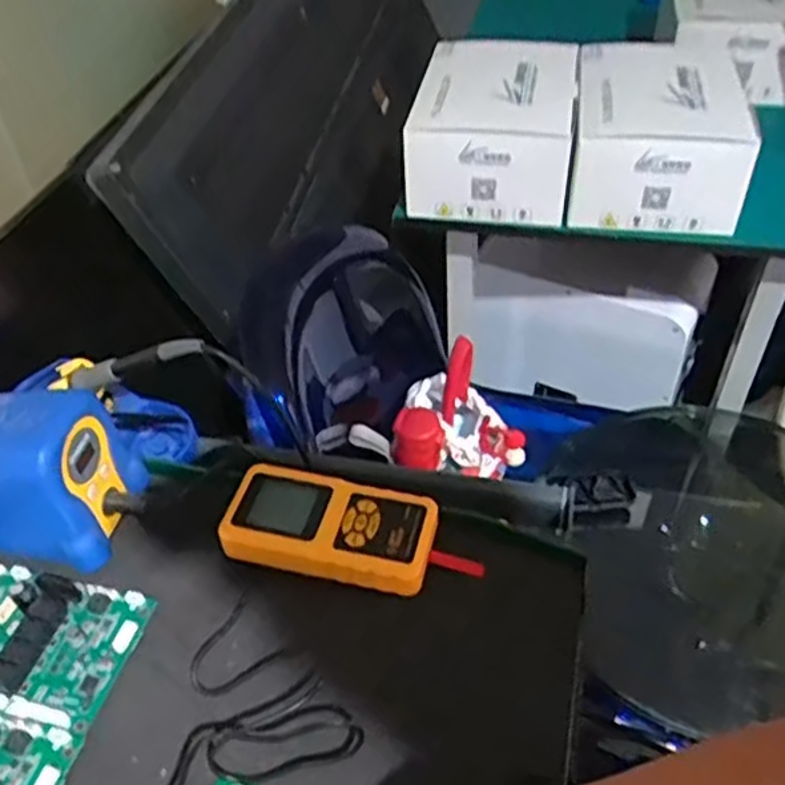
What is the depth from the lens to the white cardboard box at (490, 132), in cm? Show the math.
Opposite edges: (492, 39), (492, 224)
True span across the line of sight ≈ 25.0 cm
Span in pixels = 224 - 39 = 185 px
Focal length ≈ 780 px
Distance from the camera = focal length · true span / span in pixels = 780 · 25.0 / 185 = 105.4 cm
